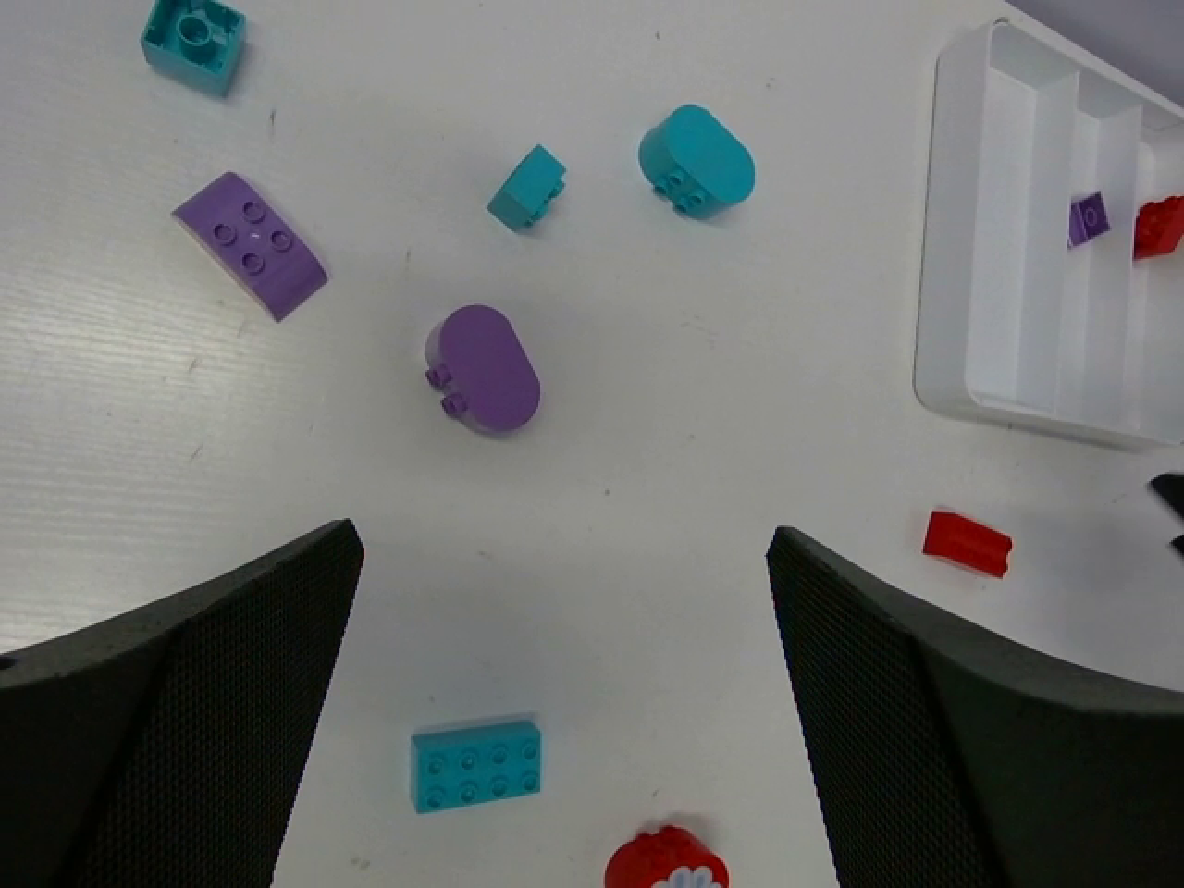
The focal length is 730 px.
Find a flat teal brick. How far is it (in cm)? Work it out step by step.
Position in the image: (478, 764)
Edge pixels: (413, 775), (541, 756)
Size in the image = √((541 − 413)² + (775 − 756)²) = 129 px
Real size ≈ 6.3 cm
Depth = focal length × real size / size in the image = 730 × 6.3 / 129 = 35.7 cm
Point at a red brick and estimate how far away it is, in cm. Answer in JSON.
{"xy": [1159, 226], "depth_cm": 58.1}
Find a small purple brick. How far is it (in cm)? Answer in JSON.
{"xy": [1088, 221], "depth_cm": 54.3}
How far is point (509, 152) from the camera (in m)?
0.38
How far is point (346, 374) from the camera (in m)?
0.34
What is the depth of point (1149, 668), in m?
0.62
